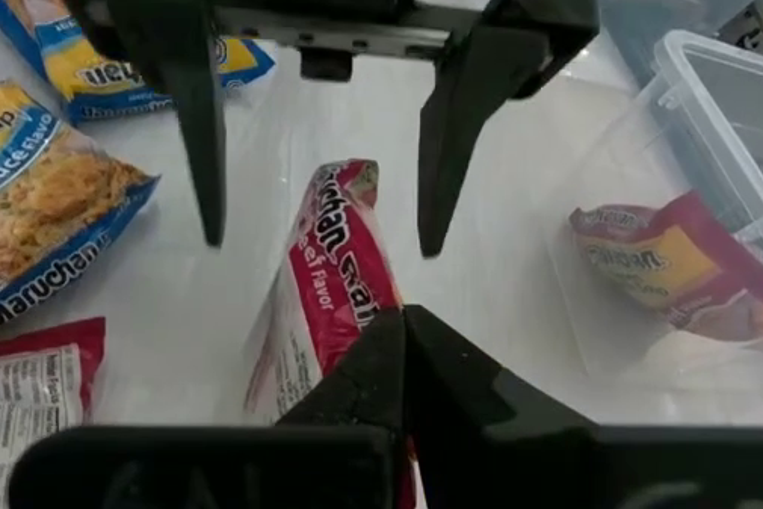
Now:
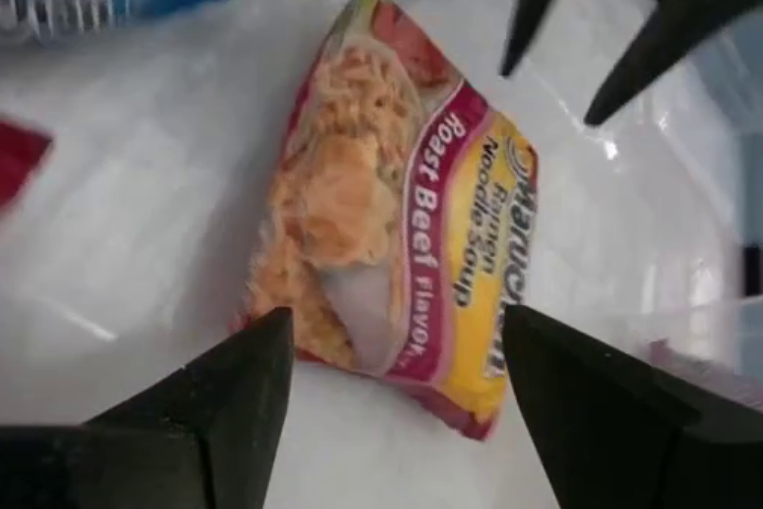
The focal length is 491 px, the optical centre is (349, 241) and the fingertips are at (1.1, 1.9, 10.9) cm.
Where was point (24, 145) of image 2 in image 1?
[94, 326]
